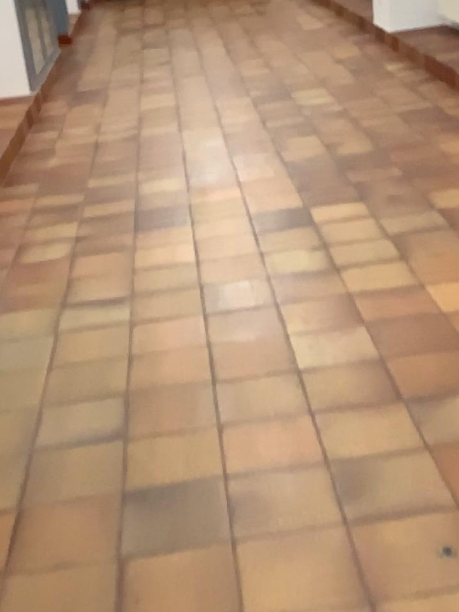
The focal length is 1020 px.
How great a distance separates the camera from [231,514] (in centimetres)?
234

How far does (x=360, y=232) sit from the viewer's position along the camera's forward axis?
12.9 feet

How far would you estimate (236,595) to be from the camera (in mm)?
2086

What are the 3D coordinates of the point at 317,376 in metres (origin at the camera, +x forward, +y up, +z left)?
(2.92, -0.20, -0.25)

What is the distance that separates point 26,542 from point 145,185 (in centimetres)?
270

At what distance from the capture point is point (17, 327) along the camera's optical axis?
11.5 ft

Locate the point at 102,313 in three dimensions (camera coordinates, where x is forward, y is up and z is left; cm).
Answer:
(352, -3, 43)

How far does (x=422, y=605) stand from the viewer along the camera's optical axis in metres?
1.98

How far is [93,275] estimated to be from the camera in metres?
3.86

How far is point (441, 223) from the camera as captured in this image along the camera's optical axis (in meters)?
3.93

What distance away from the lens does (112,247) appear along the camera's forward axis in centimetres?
411

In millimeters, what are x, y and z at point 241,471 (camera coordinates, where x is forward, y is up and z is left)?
(2500, -398, -29)

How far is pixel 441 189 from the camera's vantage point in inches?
169
